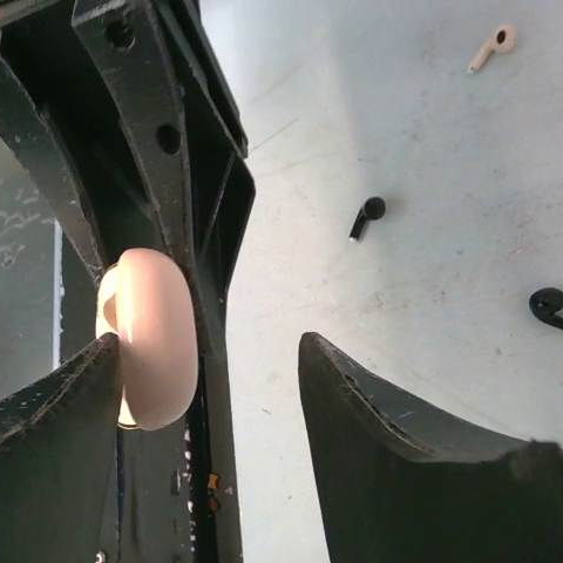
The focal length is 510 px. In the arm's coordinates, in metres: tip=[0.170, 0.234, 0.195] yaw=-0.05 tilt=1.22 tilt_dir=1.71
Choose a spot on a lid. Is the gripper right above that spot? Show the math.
Lid: at (154, 340)
Going straight down, the gripper lands at: (356, 389)
Error right in the picture: about -0.012 m
Error up in the picture: about 0.000 m
Picture right, in the arm's axes = (cos(yaw), sin(yaw)) = (cos(-0.05), sin(-0.05)) = (0.999, -0.050)
Picture up, in the arm's axes = (-sin(yaw), cos(yaw)) = (0.050, 0.999)
Move = error right * picture right + error up * picture up = -0.012 * (0.999, -0.050) + 0.000 * (0.050, 0.999) = (-0.012, 0.001) m
New position = tip + move = (0.170, 0.234) + (-0.012, 0.001) = (0.158, 0.235) m
Distance to move = sqrt((-0.012)^2 + 0.001^2) = 0.012 m
Lined up (within 0.02 m)? 0.012 < 0.02, so yes
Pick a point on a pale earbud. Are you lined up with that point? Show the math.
Pale earbud: at (489, 47)
Going straight down, the gripper lands at: (356, 389)
Error right in the picture: about 0.103 m
Error up in the picture: about 0.200 m
Picture right, in the arm's axes = (cos(yaw), sin(yaw)) = (cos(-0.05), sin(-0.05)) = (0.999, -0.050)
Picture up, in the arm's axes = (-sin(yaw), cos(yaw)) = (0.050, 0.999)
Move = error right * picture right + error up * picture up = 0.103 * (0.999, -0.050) + 0.200 * (0.050, 0.999) = (0.113, 0.195) m
New position = tip + move = (0.170, 0.234) + (0.113, 0.195) = (0.283, 0.429) m
Distance to move = sqrt(0.113^2 + 0.195^2) = 0.225 m
Lined up (within 0.02 m)? 0.225 >= 0.02, so no
